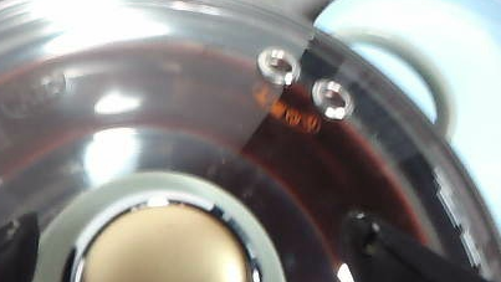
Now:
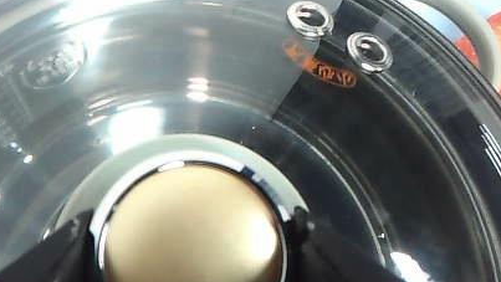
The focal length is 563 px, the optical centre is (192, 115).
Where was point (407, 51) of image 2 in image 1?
[365, 97]
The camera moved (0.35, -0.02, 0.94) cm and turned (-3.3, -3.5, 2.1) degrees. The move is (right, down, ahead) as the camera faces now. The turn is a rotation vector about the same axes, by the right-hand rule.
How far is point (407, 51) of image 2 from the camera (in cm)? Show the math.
In image 1: (365, 97)
Lens distortion: small
With the camera's turn undone = (365, 97) rotated by (3.3, 3.5, -2.1) degrees = (403, 57)
Parallax in y = 57 - 51 = 6 px, too small to triangulate
Estimated depth ~ 20.3 cm
